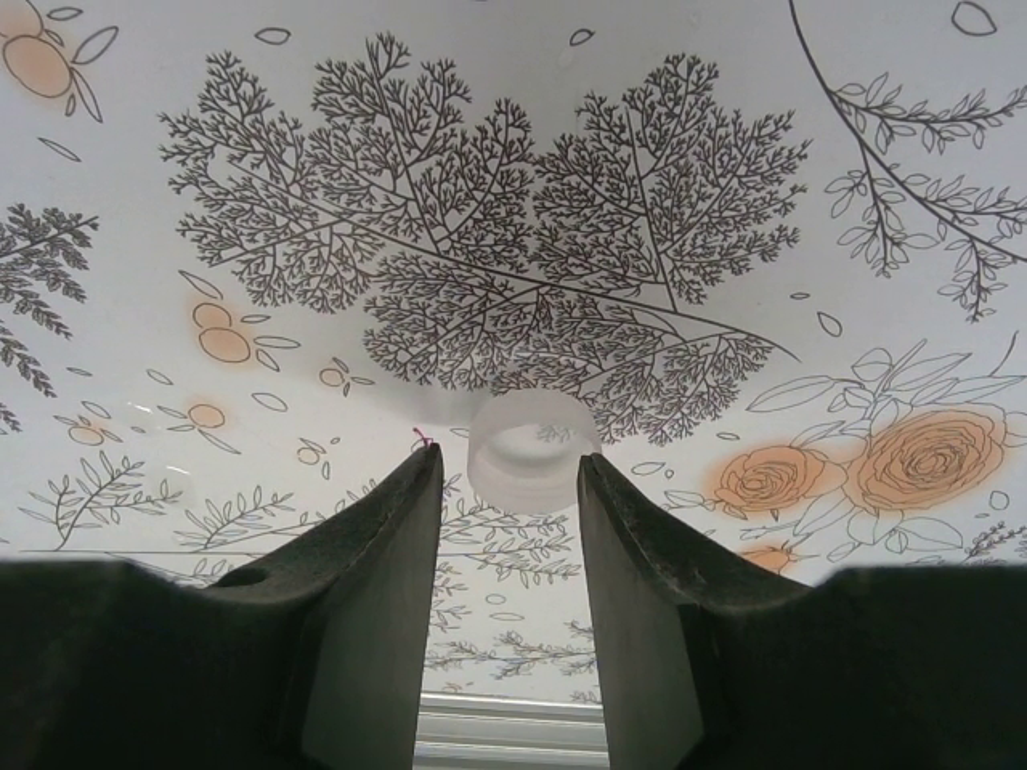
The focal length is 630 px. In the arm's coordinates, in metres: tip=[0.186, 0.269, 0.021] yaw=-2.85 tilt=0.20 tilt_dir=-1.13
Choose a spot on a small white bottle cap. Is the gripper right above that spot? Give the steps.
Small white bottle cap: at (522, 469)
Where the gripper would land: (510, 451)
Gap right in the image ≈ 0.003 m
Gap up in the image ≈ -0.004 m
Image right, in the arm's axes = (cos(yaw), sin(yaw)) = (cos(-2.85), sin(-2.85)) = (-0.958, -0.287)
Image up, in the arm's axes = (-sin(yaw), cos(yaw)) = (0.287, -0.958)
Move = gap right × image right + gap up × image up = 0.003 × (-0.958, -0.287) + (-0.004) × (0.287, -0.958) = (-0.004, 0.003) m
New position = tip + move = (0.186, 0.269) + (-0.004, 0.003) = (0.182, 0.272) m
Length of the move = √((-0.004)² + 0.003²) = 0.005 m
Lined up (within 0.02 m)? 0.005 < 0.02, so yes
